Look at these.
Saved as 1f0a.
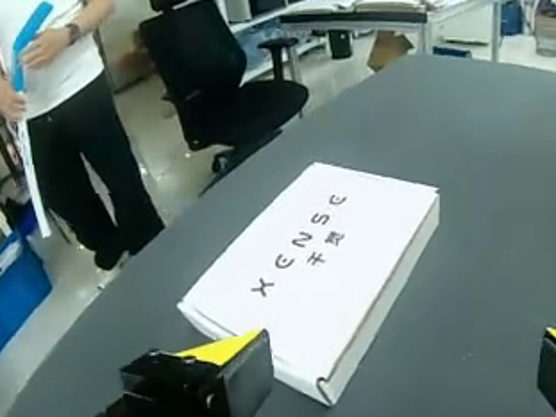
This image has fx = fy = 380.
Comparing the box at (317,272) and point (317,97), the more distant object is point (317,97).
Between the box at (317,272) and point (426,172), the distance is twenty centimetres.
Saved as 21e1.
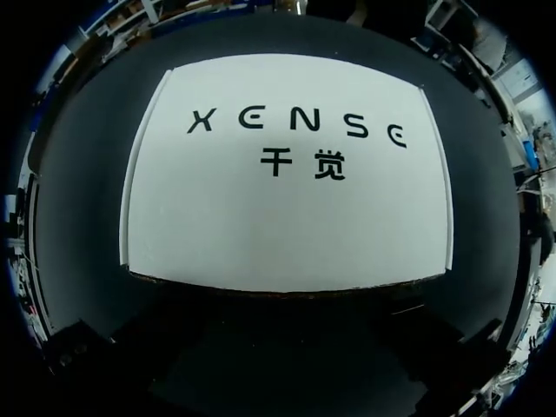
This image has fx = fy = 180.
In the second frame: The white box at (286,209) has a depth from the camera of eight centimetres.
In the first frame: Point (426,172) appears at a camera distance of forty centimetres.
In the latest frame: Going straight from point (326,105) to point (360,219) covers seven centimetres.
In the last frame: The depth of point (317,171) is nine centimetres.
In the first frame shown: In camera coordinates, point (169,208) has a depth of one hundred ninety-eight centimetres.
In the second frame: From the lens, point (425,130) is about nine centimetres away.
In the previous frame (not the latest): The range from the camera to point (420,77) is sixty-three centimetres.
